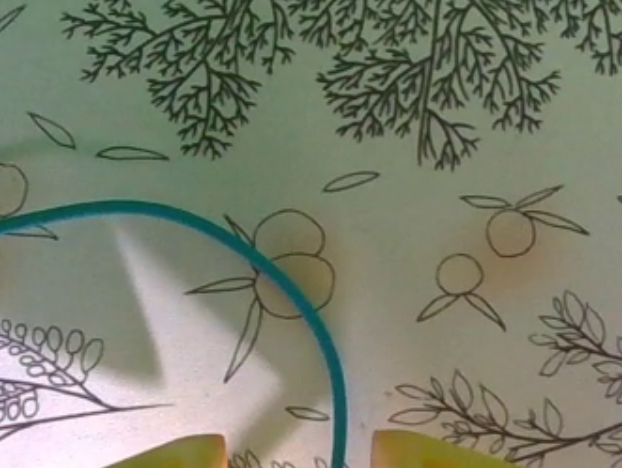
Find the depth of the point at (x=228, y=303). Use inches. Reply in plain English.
It's about 4.0 inches away.
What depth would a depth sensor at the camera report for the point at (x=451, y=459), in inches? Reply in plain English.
Roughly 3.3 inches.
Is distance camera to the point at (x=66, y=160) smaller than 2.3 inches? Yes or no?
No.
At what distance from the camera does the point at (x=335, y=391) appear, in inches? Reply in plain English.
4.0 inches.
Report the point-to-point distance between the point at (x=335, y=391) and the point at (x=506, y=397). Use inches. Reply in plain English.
That's roughly 0.9 inches.
